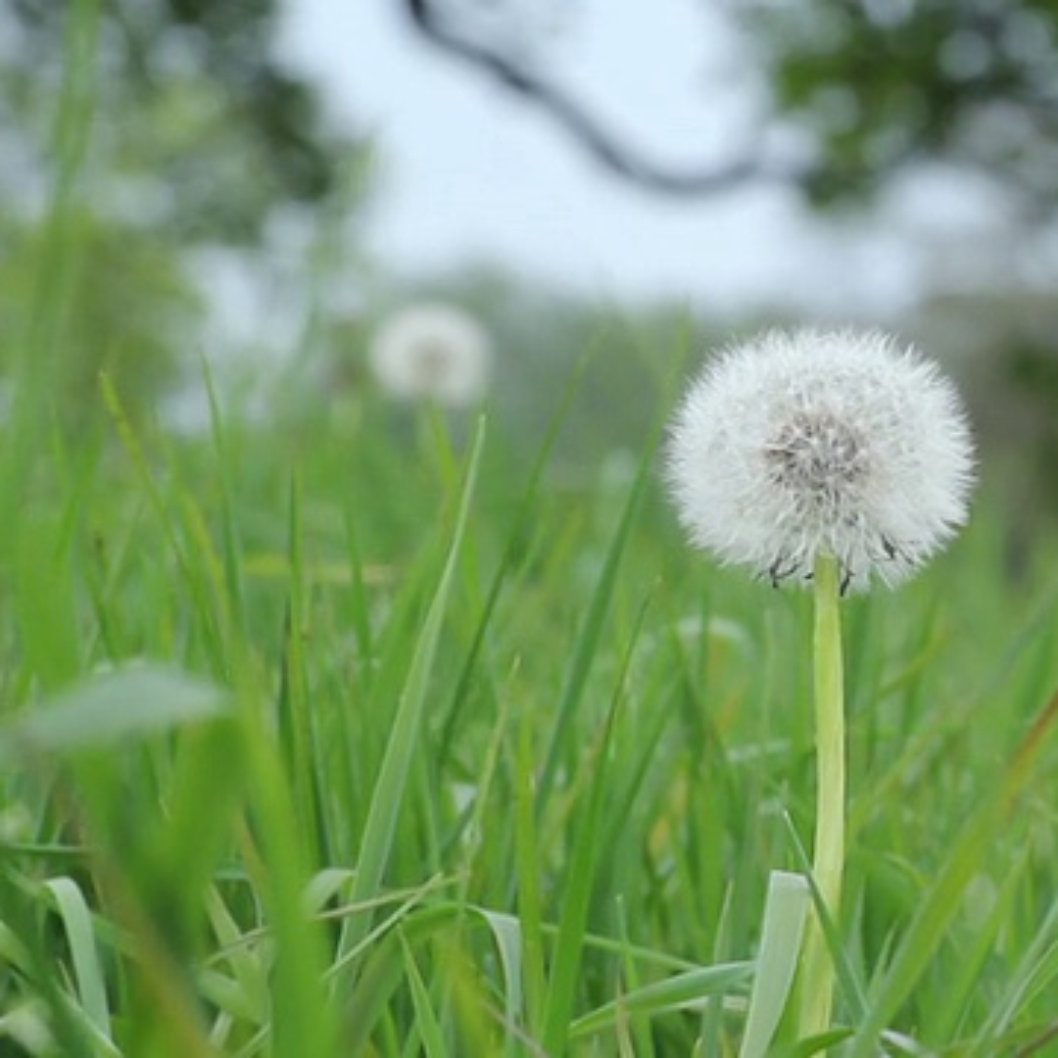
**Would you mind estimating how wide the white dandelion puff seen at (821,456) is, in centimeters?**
Probably around 4.5 cm.

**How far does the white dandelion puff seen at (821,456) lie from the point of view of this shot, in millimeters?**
Somewhere near 460 mm.

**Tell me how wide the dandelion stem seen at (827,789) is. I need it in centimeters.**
Probably around 0.4 cm.

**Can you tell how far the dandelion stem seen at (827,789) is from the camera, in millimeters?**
Around 425 mm.

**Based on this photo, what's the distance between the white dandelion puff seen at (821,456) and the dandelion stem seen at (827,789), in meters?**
The distance is about 0.059 m.

